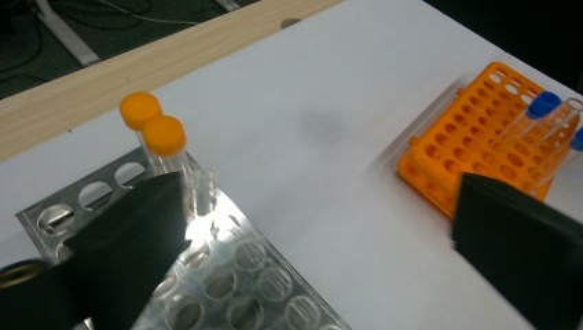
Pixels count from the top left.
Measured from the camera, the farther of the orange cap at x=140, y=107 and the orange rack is the orange rack.
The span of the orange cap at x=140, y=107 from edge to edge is 2.1 cm.
